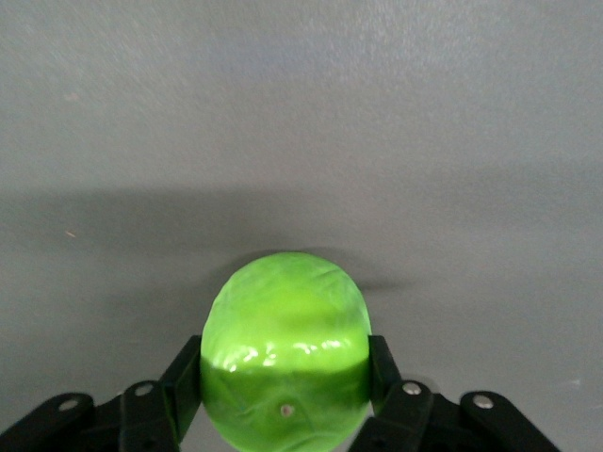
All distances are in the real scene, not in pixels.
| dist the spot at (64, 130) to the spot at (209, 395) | 127mm |
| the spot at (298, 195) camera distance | 170mm |
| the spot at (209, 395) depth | 130mm |
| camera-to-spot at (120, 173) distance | 163mm |
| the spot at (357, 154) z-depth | 166mm |
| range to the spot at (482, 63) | 159mm |
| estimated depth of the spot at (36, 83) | 151mm |
